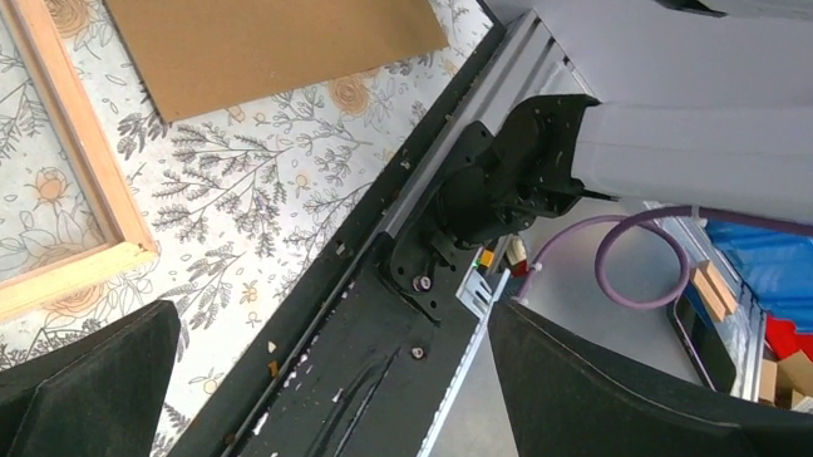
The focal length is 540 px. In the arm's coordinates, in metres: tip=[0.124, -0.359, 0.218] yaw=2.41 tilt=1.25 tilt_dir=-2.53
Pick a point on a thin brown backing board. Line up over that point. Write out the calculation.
Thin brown backing board: pixel (257, 13)
Going straight down, the gripper lands at: (145, 359)
Error right in the image ≈ 0.055 m
Error up in the image ≈ 0.264 m
Image right, in the arm's axes = (cos(yaw), sin(yaw)) = (cos(2.41), sin(2.41)) = (-0.744, 0.668)
Image up, in the arm's axes = (-sin(yaw), cos(yaw)) = (-0.668, -0.744)
Move = error right × image right + error up × image up = 0.055 × (-0.744, 0.668) + 0.264 × (-0.668, -0.744) = (-0.217, -0.160) m
New position = tip + move = (0.124, -0.359) + (-0.217, -0.160) = (-0.093, -0.519) m
Distance to move = √((-0.217)² + (-0.160)²) = 0.270 m
Lined up before the move (within 0.02 m)? 0.270 ≥ 0.02, so no
